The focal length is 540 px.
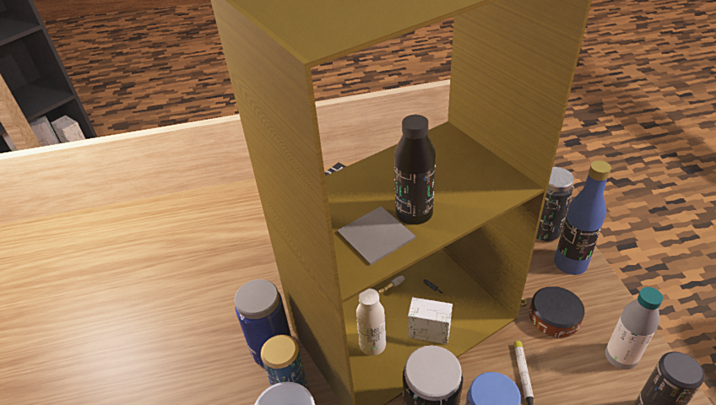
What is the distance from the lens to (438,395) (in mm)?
708

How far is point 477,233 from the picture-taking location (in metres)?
0.91

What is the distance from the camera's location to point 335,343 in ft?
2.29

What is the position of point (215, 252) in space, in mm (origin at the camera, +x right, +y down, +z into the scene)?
(-286, 101, 1086)

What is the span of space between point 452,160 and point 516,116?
0.11 metres

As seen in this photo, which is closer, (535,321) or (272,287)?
(272,287)

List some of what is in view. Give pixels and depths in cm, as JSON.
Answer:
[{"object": "bottle", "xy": [414, 171], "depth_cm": 62.9}, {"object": "jar", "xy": [260, 315], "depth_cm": 79.3}, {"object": "can", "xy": [283, 361], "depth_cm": 74.4}]

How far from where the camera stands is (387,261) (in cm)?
64.7

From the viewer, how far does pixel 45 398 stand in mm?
873

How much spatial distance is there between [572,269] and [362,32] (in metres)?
0.71

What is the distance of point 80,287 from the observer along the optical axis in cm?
104.1

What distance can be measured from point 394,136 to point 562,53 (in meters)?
0.67

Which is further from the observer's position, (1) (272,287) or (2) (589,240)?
(2) (589,240)

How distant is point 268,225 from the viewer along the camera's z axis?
2.468 ft

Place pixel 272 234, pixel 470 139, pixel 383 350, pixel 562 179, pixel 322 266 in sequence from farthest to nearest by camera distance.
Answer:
pixel 562 179 → pixel 383 350 → pixel 470 139 → pixel 272 234 → pixel 322 266

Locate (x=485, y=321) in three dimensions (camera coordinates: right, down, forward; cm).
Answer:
(21.7, 20.4, 92.2)

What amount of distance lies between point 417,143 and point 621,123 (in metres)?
2.03

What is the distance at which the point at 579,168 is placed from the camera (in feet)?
6.98
